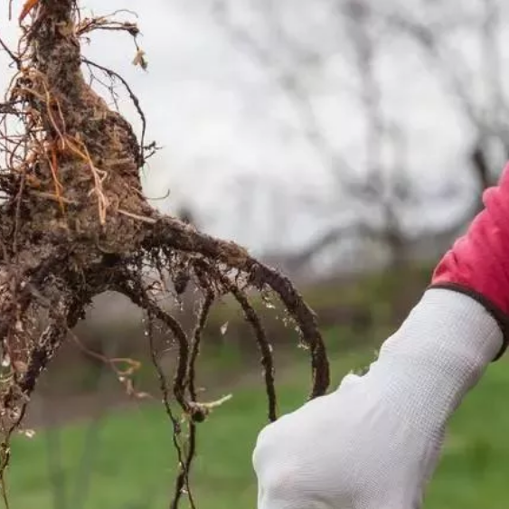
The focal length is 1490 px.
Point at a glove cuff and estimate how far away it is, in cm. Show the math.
Position in the image: (434, 359)
Edges: (398, 413), (474, 299)
Size in pixels = √((474 − 398)² + (413 − 299)²) = 137 px
Actual size ≈ 7.0 cm
Depth = focal length × actual size / size in pixels = 1490 × 7.0 / 137 = 76.1 cm
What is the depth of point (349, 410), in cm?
76.8
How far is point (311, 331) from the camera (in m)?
0.840
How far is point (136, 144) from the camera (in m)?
0.825
